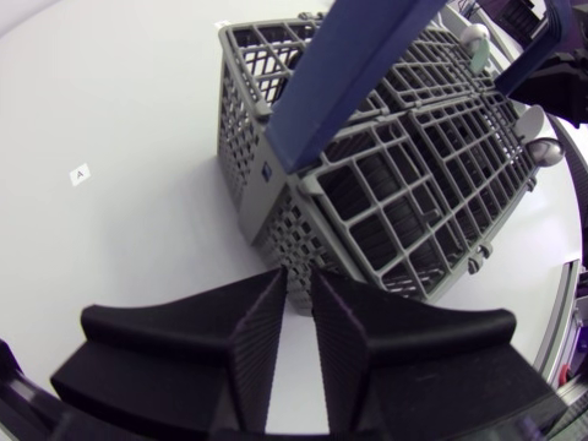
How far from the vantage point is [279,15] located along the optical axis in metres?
0.296

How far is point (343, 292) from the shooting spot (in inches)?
2.92

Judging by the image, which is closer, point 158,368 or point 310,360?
point 158,368

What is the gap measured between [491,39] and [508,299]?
107.4cm

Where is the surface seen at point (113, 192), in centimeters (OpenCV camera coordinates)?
(-13.9, -1.9, 18.1)

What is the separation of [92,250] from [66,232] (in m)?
0.029

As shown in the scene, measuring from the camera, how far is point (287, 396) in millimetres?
173

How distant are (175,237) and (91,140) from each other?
119mm

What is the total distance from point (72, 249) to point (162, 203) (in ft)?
0.271

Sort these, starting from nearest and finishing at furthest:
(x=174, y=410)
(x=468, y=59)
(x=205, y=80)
(x=174, y=410)
(x=468, y=59)
(x=205, y=80)

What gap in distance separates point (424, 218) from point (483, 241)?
43 millimetres

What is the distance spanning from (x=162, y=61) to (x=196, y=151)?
0.392ft

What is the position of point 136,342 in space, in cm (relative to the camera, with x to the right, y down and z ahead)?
(-2.7, 2.1, 3.9)

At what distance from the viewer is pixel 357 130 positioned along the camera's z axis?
0.361 feet

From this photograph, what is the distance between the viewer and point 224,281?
0.187m

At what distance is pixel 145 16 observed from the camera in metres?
0.239

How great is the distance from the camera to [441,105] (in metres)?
0.135

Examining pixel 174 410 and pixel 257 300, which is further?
pixel 257 300

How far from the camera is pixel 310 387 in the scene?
7.04 inches

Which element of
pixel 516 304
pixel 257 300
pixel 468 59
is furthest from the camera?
pixel 516 304

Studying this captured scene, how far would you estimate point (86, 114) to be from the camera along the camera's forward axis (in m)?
0.189

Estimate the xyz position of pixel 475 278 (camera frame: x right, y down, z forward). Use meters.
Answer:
(0.197, 0.067, 0.252)

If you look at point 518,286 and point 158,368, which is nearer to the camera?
point 158,368
